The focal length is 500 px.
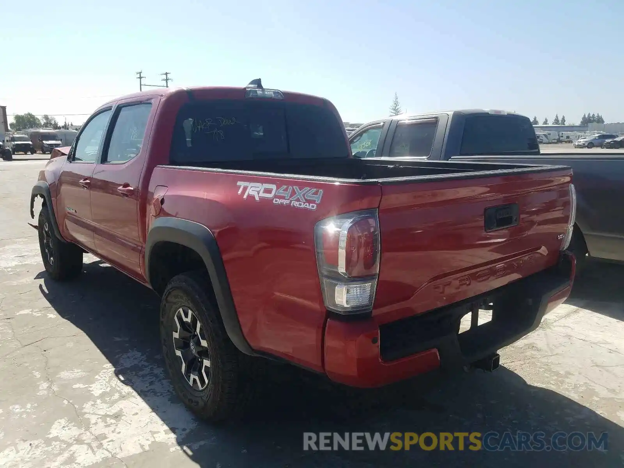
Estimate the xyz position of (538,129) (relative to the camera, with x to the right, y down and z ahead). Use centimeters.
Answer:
(3444, -1584, 7531)

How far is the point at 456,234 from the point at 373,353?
71 cm

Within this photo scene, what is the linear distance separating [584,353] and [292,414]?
7.81 ft

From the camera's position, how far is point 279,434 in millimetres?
2857

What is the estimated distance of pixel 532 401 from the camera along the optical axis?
3.17m

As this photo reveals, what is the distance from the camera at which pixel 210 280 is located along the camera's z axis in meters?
2.86

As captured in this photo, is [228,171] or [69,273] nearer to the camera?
[228,171]

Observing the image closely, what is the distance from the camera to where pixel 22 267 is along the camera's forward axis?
649 centimetres

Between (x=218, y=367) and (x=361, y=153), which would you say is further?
(x=361, y=153)

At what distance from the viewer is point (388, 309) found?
2.12 meters

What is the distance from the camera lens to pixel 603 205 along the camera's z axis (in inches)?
182

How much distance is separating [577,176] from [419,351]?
3.48 meters

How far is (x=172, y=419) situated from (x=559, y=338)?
3.12 metres

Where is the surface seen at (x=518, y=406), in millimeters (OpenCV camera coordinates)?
(1298, 1087, 3123)

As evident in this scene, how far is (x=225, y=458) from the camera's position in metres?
2.64

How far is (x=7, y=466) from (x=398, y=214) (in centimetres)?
241

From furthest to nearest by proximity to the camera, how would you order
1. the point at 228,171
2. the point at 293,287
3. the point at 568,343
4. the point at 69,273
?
the point at 69,273 > the point at 568,343 > the point at 228,171 > the point at 293,287

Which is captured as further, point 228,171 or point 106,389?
point 106,389

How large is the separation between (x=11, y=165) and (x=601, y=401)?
33.1 meters

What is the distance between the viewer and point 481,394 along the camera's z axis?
328cm

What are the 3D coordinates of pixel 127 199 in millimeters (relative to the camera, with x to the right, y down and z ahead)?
(-1332, -252, 3584)

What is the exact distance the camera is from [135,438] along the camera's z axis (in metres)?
2.83

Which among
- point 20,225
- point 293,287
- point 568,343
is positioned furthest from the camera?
point 20,225
